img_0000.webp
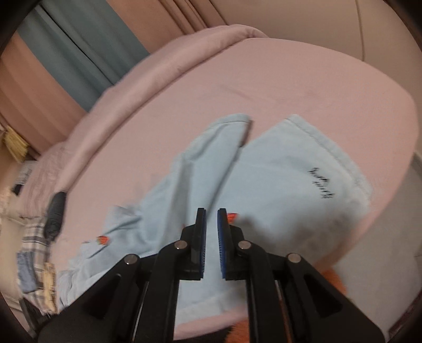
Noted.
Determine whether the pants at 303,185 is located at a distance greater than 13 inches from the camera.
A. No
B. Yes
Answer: A
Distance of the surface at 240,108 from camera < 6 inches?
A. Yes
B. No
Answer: B
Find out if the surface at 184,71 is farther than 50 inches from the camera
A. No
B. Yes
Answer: A
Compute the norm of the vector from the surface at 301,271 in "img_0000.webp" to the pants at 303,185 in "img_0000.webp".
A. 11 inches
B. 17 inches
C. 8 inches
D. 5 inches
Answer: D
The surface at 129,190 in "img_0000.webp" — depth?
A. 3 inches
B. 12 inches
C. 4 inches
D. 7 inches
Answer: B
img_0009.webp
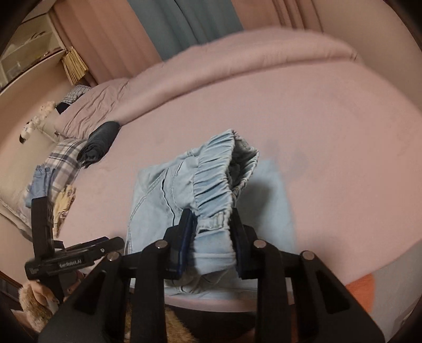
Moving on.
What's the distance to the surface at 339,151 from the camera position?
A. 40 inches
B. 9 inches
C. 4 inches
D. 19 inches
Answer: B
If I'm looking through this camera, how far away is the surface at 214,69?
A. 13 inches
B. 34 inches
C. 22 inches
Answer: C
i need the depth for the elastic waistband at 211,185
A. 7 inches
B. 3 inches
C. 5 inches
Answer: C
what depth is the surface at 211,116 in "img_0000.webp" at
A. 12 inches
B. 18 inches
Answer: A
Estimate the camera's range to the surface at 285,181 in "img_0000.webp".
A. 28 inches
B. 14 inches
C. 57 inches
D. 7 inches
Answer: D
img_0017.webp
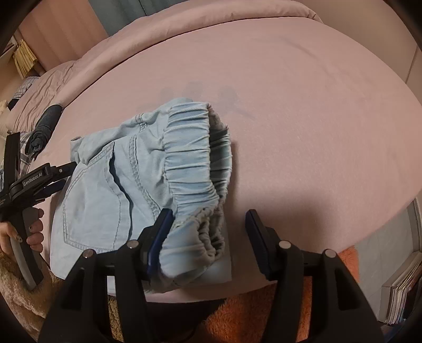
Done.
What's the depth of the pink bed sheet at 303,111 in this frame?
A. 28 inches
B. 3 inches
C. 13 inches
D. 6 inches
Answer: D
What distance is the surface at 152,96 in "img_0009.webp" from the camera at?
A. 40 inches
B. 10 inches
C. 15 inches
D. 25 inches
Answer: D
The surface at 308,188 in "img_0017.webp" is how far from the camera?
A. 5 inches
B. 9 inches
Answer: A
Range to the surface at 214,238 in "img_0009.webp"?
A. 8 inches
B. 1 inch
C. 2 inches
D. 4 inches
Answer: D
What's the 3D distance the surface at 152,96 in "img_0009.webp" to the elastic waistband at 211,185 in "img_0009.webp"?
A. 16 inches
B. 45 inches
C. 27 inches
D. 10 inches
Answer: C
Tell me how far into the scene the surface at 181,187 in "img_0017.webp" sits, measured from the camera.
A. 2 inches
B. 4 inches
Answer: B
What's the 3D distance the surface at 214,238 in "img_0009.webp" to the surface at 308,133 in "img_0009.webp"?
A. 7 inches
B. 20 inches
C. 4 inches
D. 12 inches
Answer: D
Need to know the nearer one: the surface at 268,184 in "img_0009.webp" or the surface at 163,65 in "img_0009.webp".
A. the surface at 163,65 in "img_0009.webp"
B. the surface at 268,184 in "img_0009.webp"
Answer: B
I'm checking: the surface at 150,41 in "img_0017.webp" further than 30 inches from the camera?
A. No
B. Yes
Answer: A
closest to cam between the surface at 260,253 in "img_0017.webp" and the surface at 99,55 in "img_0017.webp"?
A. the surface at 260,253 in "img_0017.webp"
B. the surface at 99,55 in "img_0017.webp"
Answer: A
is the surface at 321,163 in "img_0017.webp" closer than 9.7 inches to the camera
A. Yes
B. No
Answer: A
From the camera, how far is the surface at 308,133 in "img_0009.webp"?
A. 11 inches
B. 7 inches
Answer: A
